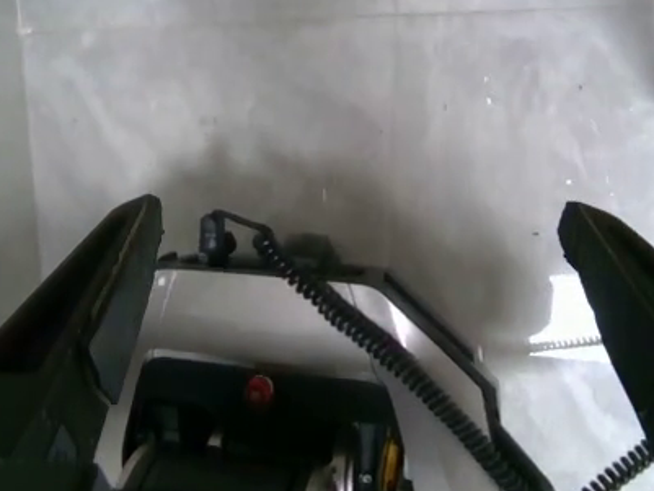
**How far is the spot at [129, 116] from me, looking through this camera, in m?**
Approx. 0.769 metres.

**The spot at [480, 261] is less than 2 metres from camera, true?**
Yep.

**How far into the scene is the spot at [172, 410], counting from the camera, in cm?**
Approx. 57.3 centimetres.

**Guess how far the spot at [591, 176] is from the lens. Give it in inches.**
Approx. 26.0 inches.

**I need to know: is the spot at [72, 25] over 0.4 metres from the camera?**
Yep.

